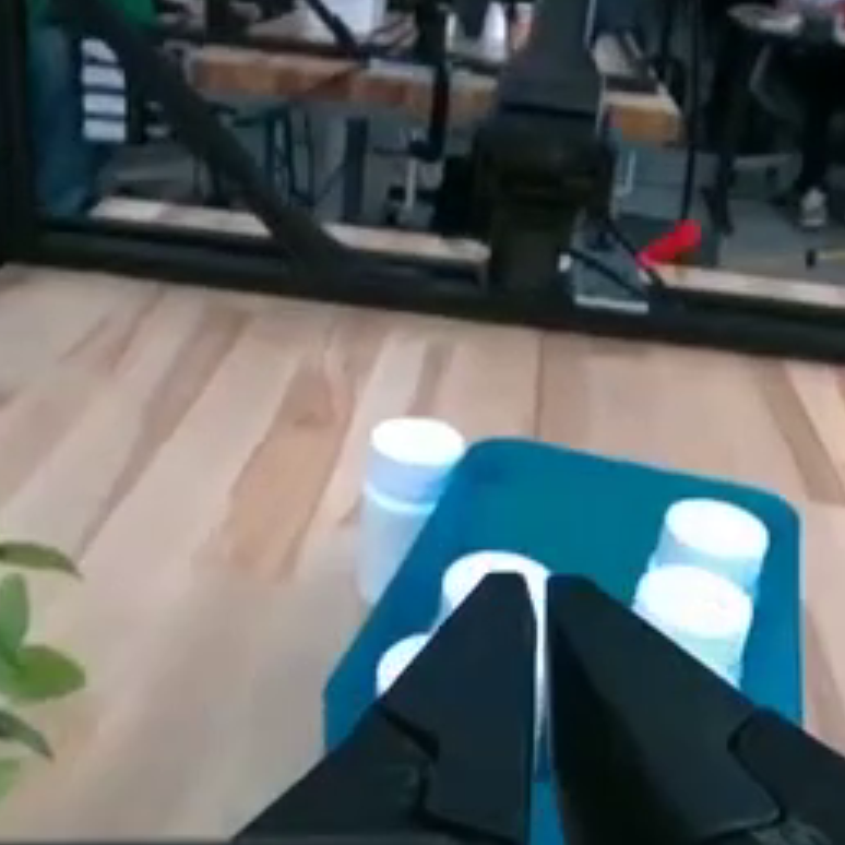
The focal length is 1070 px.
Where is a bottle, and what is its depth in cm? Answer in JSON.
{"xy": [417, 443], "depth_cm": 41.1}
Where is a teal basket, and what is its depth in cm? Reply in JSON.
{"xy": [564, 506], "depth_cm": 42.7}
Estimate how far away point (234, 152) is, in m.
0.70
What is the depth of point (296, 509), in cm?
49.2
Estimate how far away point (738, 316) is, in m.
0.75
